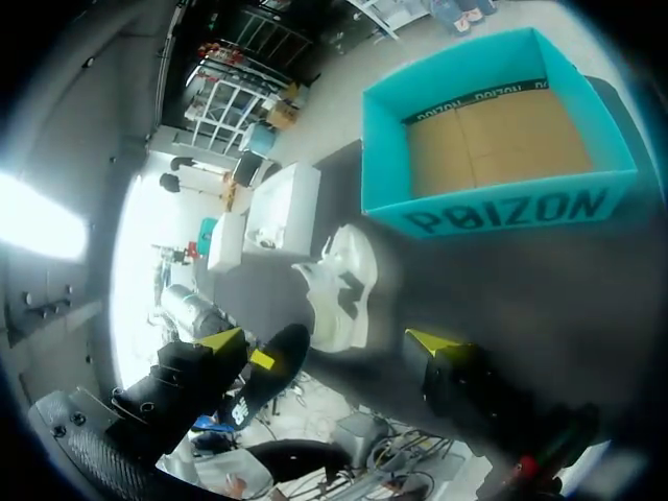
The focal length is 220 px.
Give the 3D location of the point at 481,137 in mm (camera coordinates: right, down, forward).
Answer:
(294, -218, 300)

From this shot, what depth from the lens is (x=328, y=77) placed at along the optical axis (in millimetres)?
2479

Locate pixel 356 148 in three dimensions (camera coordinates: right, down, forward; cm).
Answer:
(8.6, -30.0, 59.0)

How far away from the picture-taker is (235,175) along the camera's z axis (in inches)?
66.15

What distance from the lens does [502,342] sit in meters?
0.242

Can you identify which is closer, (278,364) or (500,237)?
(500,237)

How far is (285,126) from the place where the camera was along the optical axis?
299.9cm

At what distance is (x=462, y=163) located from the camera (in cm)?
33.4

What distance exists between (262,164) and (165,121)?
14.045 feet

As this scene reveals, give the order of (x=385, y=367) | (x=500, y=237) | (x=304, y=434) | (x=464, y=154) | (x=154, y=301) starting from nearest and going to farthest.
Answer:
(x=500, y=237)
(x=464, y=154)
(x=385, y=367)
(x=154, y=301)
(x=304, y=434)

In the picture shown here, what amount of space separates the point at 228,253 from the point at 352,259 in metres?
0.980

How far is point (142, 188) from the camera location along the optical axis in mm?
3285

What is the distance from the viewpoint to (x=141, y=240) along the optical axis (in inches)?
127.38

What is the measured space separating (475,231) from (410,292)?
0.170m

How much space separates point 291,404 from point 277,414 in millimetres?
450

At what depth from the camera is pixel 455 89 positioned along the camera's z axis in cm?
29.3

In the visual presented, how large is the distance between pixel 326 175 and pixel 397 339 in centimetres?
52.7

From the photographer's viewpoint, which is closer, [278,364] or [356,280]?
[278,364]

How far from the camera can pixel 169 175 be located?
139.00 inches

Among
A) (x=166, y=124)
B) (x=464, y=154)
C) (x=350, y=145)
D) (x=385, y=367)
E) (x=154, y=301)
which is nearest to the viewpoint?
(x=464, y=154)

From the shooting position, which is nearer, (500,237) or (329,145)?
(500,237)

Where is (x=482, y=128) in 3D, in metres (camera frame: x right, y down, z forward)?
(0.301, -0.237, 0.297)

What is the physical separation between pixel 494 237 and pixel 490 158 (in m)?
0.146
